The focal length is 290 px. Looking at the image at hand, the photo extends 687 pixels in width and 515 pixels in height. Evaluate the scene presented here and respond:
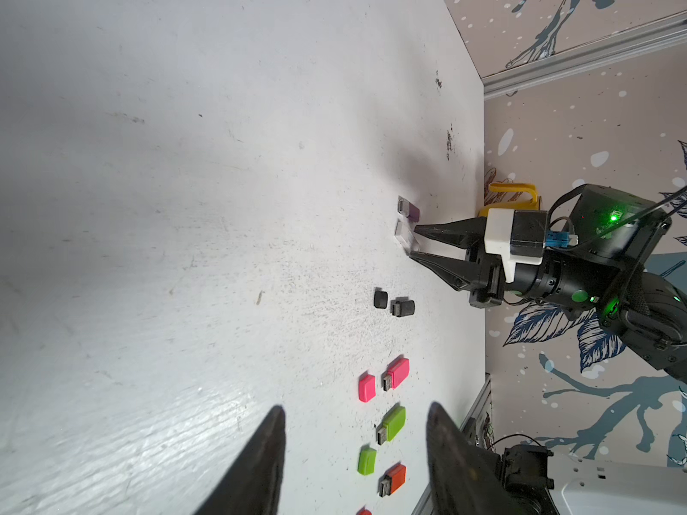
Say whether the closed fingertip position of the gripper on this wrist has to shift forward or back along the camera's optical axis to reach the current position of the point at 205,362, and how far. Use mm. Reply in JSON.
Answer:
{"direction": "forward", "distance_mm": 62}

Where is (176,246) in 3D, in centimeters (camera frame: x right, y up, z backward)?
(-8.2, 0.5, -14.6)

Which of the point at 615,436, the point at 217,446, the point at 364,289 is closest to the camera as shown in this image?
the point at 217,446

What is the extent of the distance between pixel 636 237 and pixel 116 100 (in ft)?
1.322

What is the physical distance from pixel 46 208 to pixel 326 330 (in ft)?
0.573

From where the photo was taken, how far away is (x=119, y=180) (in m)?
0.128

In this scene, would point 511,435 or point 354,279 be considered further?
point 511,435

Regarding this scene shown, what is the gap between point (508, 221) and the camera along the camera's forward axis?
241mm

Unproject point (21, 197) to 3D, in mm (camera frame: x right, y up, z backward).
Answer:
(-113, 20, -106)

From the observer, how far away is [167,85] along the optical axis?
0.465 ft

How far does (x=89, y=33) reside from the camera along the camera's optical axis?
4.69 inches

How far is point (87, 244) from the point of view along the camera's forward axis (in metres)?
0.120

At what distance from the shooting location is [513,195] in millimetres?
681

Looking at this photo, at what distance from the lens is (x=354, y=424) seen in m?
0.268

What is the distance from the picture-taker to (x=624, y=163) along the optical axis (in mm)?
589

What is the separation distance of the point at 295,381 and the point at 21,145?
0.178m

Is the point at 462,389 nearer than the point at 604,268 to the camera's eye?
No

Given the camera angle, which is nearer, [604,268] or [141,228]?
[141,228]

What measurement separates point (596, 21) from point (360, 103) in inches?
26.00

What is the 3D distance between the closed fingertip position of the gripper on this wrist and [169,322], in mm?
102

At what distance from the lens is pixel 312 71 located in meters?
0.222

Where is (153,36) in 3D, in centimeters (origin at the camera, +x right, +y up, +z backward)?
(-8.8, 9.7, -13.7)

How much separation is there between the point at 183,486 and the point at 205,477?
0.011 m

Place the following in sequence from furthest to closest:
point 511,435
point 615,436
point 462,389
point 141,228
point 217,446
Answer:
1. point 511,435
2. point 615,436
3. point 462,389
4. point 217,446
5. point 141,228

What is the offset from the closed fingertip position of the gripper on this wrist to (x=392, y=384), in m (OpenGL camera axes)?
(0.050, -0.080, -0.217)

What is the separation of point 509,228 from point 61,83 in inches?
11.05

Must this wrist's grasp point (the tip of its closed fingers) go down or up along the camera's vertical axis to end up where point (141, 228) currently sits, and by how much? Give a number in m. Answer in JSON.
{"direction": "up", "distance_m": 0.061}
